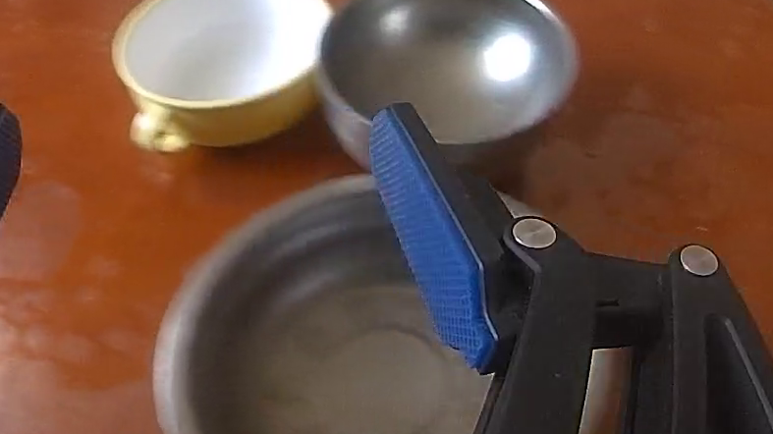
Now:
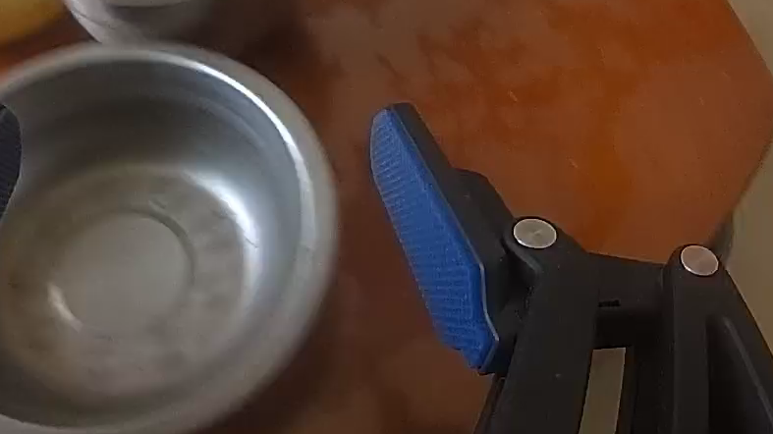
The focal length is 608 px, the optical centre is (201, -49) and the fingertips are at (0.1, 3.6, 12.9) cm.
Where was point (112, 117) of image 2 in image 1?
[374, 239]
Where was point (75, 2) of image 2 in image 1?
[342, 123]
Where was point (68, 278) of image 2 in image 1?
[330, 391]
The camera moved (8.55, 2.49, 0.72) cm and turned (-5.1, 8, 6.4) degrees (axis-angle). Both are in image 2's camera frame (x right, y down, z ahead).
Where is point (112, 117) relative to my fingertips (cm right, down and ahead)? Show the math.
Match in image 1: (374, 239)
Lens distortion: too large to triangulate
Estimated depth ≈ 21.9 cm
Right of the camera ≈ -3.3 cm
Down from the camera ≈ 6.2 cm
From the fingertips = (right, down, depth) − fingertips = (-3.3, 6.2, 21.9) − (0.1, 3.6, 12.9) = (-3.4, 2.6, 9.0) cm
Is that point where the fingertips would close? no
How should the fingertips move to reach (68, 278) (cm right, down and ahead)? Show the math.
Match in image 1: (330, 391)
Lens distortion: too large to triangulate
Estimated depth ≈ 19.0 cm
Right of the camera ≈ -4.7 cm
Down from the camera ≈ 11.6 cm
From the fingertips = (right, down, depth) − fingertips = (-4.7, 11.6, 19.0) − (0.1, 3.6, 12.9) = (-4.8, 8.0, 6.1) cm
Is that point where the fingertips would close? no
